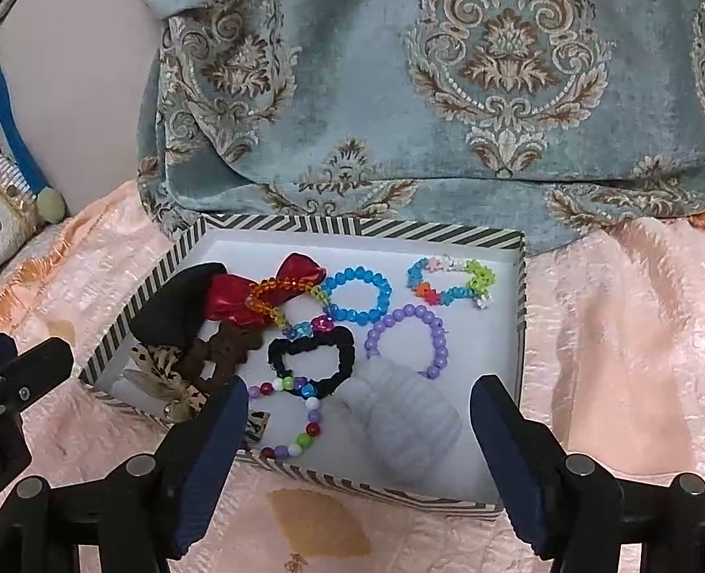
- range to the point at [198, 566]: 199 mm
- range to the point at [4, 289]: 427 mm
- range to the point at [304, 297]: 355 mm
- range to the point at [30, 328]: 395 mm
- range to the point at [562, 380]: 252 mm
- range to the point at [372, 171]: 421 mm
